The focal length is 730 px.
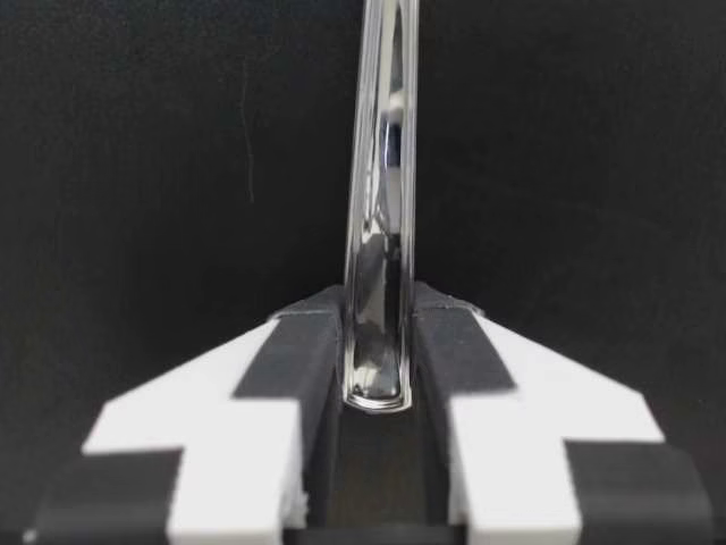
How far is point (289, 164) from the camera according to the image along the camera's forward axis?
0.428ft

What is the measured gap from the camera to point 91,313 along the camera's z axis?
0.443 feet

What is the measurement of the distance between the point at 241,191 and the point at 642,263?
0.258ft

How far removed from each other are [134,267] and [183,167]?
2.1cm

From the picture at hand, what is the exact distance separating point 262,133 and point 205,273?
28mm

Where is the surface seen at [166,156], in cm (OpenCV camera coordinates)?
(-3.9, -2.0, 12.8)

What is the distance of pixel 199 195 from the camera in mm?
131

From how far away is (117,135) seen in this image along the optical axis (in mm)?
127

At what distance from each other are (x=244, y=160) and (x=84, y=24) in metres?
0.034

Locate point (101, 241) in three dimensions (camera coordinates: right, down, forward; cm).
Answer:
(-5.2, -0.5, 13.2)

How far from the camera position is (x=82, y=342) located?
13.6 cm

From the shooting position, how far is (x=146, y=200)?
0.130 metres

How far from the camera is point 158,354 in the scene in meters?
0.138

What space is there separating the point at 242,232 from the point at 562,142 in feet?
0.201

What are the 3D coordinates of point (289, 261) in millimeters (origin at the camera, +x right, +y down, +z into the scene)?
(-18, -1, 136)

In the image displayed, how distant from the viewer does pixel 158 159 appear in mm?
128

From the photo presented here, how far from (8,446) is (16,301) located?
30mm

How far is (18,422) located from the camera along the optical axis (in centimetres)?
14.0
